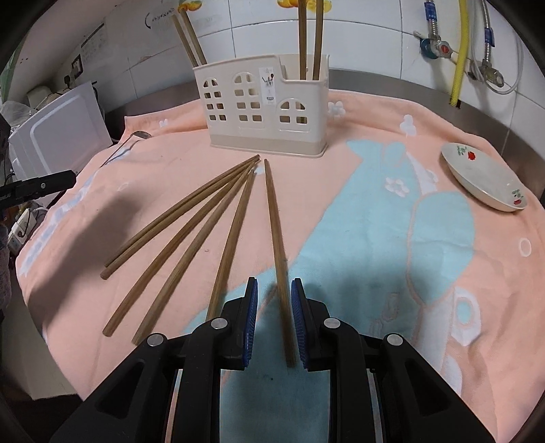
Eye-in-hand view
Give me the depth of the spot at pixel (198, 70). Give it in inches. Digits only. Answer: 8.9
Say which is nearer to the lens: the spot at pixel (134, 141) or the spot at pixel (367, 257). Answer: spot at pixel (367, 257)
depth from camera for the spot at pixel (414, 160)
Give it in inches. Digits only. Answer: 10.3
quick q: the spot at pixel (393, 141) under 20 inches from the cam? Answer yes or no. Answer: Yes.
I want to know how far the spot at pixel (186, 116) is from the camera. Give it in inches. Digits only. Answer: 15.6
Work out how far the spot at pixel (341, 118) is from the camera's viewpoint. Give it in inches. Digits only. Answer: 13.4
